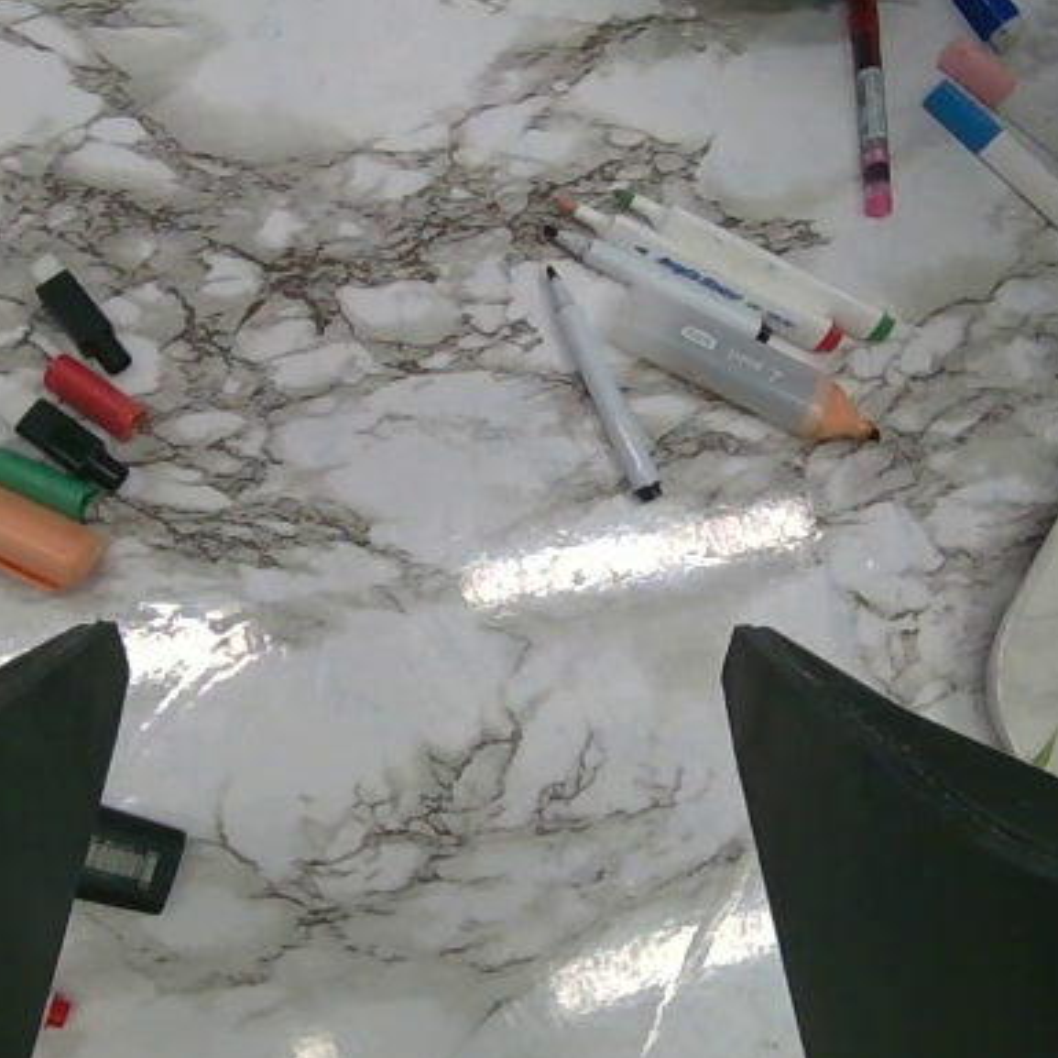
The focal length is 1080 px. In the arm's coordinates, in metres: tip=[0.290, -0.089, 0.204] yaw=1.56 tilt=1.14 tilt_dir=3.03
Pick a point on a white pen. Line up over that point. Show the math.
White pen: pixel (581, 339)
Spot straight below the gripper: (322, 731)
Gap right in the image ≈ 0.082 m
Gap up in the image ≈ 0.131 m
Image right, in the arm's axes = (cos(yaw), sin(yaw)) = (cos(1.56), sin(1.56)) = (0.011, 1.000)
Image up, in the arm's axes = (-sin(yaw), cos(yaw)) = (-1.000, 0.011)
Move = gap right · image right + gap up · image up = 0.082 · (0.011, 1.000) + 0.131 · (-1.000, 0.011) = (-0.130, 0.083) m
Target = tip + move = (0.290, -0.089) + (-0.130, 0.083) = (0.160, -0.006) m
Length of the move = √((-0.130)² + 0.083²) = 0.154 m
Already lined up (within 0.02 m)? 0.154 ≥ 0.02, so no
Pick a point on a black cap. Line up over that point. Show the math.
Black cap: pixel (42, 427)
Spot straight below the gripper: (322, 731)
Gap right in the image ≈ -0.087 m
Gap up in the image ≈ 0.086 m
Image right, in the arm's axes = (cos(yaw), sin(yaw)) = (cos(1.56), sin(1.56)) = (0.011, 1.000)
Image up, in the arm's axes = (-sin(yaw), cos(yaw)) = (-1.000, 0.011)
Move = gap right · image right + gap up · image up = -0.087 · (0.011, 1.000) + 0.086 · (-1.000, 0.011) = (-0.087, -0.086) m
Target = tip + move = (0.290, -0.089) + (-0.087, -0.086) = (0.203, -0.175) m
Length of the move = √((-0.087)² + (-0.086)²) = 0.122 m
Already lined up (within 0.02 m)? 0.122 ≥ 0.02, so no
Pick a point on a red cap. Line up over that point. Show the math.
Red cap: pixel (72, 380)
Spot straight below the gripper: (322, 731)
Gap right in the image ≈ -0.080 m
Gap up in the image ≈ 0.102 m
Image right, in the arm's axes = (cos(yaw), sin(yaw)) = (cos(1.56), sin(1.56)) = (0.011, 1.000)
Image up, in the arm's axes = (-sin(yaw), cos(yaw)) = (-1.000, 0.011)
Move = gap right · image right + gap up · image up = -0.080 · (0.011, 1.000) + 0.102 · (-1.000, 0.011) = (-0.103, -0.079) m
Target = tip + move = (0.290, -0.089) + (-0.103, -0.079) = (0.187, -0.168) m
Length of the move = √((-0.103)² + (-0.079)²) = 0.130 m
Already lined up (within 0.02 m)? 0.130 ≥ 0.02, so no
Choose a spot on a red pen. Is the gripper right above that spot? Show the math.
Red pen: pixel (861, 1)
Spot straight below the gripper: (322, 731)
Gap right in the image ≈ 0.199 m
Gap up in the image ≈ 0.283 m
Image right, in the arm's axes = (cos(yaw), sin(yaw)) = (cos(1.56), sin(1.56)) = (0.011, 1.000)
Image up, in the arm's axes = (-sin(yaw), cos(yaw)) = (-1.000, 0.011)
Move = gap right · image right + gap up · image up = 0.199 · (0.011, 1.000) + 0.283 · (-1.000, 0.011) = (-0.281, 0.202) m
Target = tip + move = (0.290, -0.089) + (-0.281, 0.202) = (0.009, 0.113) m
Length of the move = √((-0.281)² + 0.202²) = 0.346 m
Lined up (within 0.02 m)? 0.346 ≥ 0.02, so no
